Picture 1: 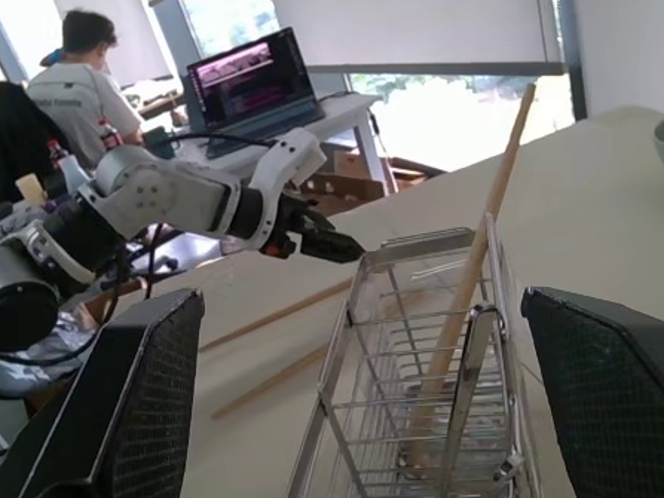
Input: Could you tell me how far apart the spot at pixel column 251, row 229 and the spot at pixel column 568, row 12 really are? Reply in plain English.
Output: About 983 millimetres.
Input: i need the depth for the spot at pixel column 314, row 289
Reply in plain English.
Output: 642 millimetres from the camera.
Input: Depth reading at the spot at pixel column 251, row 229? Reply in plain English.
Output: Somewhere near 504 millimetres.
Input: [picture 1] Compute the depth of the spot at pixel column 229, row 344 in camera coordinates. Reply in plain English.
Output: The depth is 590 millimetres.
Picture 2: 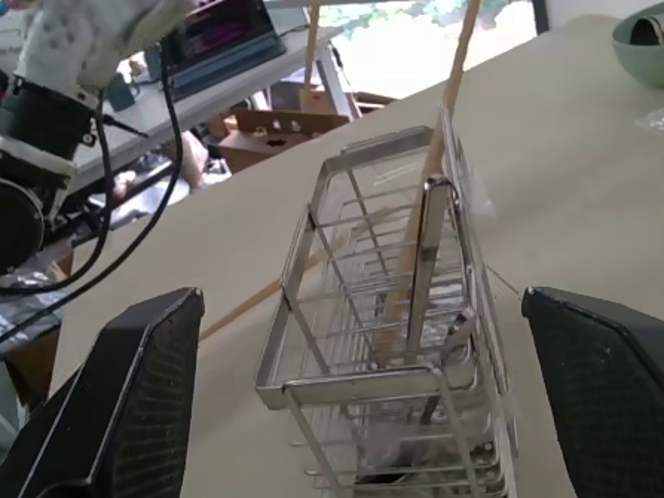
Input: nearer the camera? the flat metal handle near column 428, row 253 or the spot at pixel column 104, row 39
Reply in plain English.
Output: It's the flat metal handle near column 428, row 253.
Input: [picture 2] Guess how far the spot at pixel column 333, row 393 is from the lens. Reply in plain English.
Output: The camera is 215 millimetres from the spot at pixel column 333, row 393.
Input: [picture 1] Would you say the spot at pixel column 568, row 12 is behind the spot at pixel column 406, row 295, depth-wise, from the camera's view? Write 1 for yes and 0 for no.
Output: 1
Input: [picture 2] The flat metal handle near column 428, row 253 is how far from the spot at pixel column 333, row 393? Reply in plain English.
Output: About 65 millimetres apart.
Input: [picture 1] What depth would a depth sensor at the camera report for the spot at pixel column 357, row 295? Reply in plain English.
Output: Around 349 millimetres.
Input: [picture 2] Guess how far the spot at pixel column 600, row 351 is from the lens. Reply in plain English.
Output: I'd estimate 81 millimetres.
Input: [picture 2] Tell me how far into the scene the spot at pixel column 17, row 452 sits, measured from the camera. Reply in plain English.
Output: Its depth is about 57 millimetres.
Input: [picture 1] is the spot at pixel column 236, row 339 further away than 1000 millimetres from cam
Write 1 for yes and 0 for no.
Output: 0
